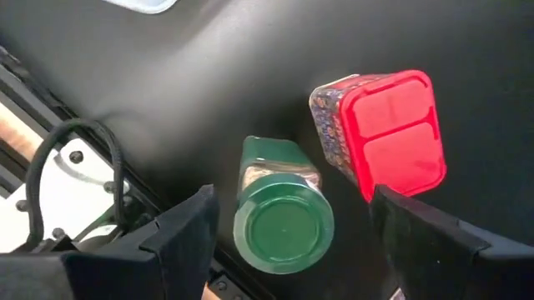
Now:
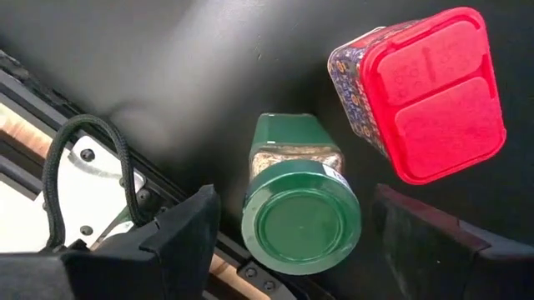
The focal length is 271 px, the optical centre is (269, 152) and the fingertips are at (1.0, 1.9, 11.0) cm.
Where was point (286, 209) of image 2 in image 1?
[274, 213]
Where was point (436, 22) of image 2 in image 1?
[398, 78]
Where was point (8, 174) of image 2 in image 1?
out of view
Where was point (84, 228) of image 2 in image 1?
[56, 231]
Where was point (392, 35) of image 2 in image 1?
[365, 83]
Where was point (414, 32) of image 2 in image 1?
[381, 83]
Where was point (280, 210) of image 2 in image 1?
[269, 214]
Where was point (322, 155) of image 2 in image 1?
[303, 173]
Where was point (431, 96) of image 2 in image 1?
[392, 133]
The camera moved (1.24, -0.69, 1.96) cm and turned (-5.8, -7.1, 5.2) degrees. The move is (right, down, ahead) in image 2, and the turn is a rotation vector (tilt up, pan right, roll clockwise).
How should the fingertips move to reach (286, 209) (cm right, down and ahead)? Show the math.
In image 1: (274, 213)
Lens distortion: small
Without the rotation = (274, 213) rotated by (5.8, 7.1, -5.2) degrees = (312, 183)
Parallax in x = 312 − 286 = 26 px
Pixels from centre = 312 − 269 = 43 px
Depth = (focal length × move right − pixels from centre × move ahead) / parallax = (271 × 1.24 − 43 × 1.96) / 26 = (336.04 − 84.28) / 26 = 251.76 / 26 = 9.7 cm
Right of the camera = (x − centre x) × depth / focal length = (286 − 269) × 9.7 / 271 = 0.6 cm
Down from the camera = (y − centre y) × depth / focal length = (209 − 152) × 9.7 / 271 = 2.0 cm
Offset = (right, down, depth) − fingertips = (0.6, 2.0, 9.7) − (1.0, 1.9, 11.0) = (-0.4, 0.1, -1.3) cm
Between the fingers? yes
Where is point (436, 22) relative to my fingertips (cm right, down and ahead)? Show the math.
In image 1: (398, 78)
Lens distortion: small
Without the rotation = (398, 78) rotated by (5.8, 7.1, -5.2) degrees = (438, 27)
Parallax in y = 27 − 22 = 5 px, too small to triangulate
Depth by eye ≈ 10.3 cm
Right of the camera ≈ 6.5 cm
Down from the camera ≈ -5.0 cm
Offset = (right, down, depth) − fingertips = (6.5, -5.0, 10.3) − (1.0, 1.9, 11.0) = (5.5, -6.9, -0.7) cm
Between the fingers? no
